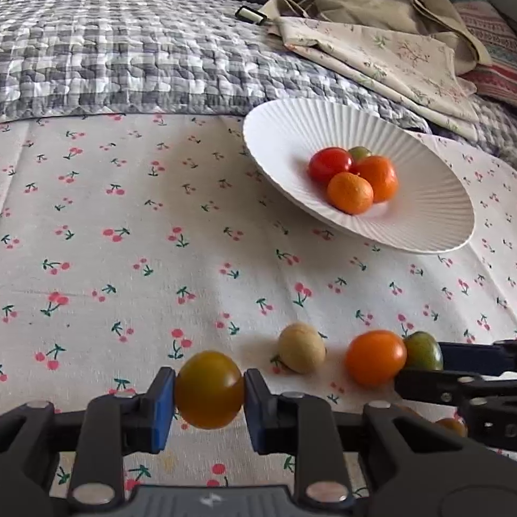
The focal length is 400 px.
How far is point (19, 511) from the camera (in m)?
0.05
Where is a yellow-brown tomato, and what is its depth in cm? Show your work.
Pixel: (209, 389)
Edge pixels: (209, 351), (209, 429)
Size in pixels = 429 - 351 = 78 px
Physical size ~ 2.9 cm
Depth = focal length * physical size / size in pixels = 400 * 2.9 / 78 = 14.9 cm
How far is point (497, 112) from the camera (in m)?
0.50
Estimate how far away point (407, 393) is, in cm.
19.7
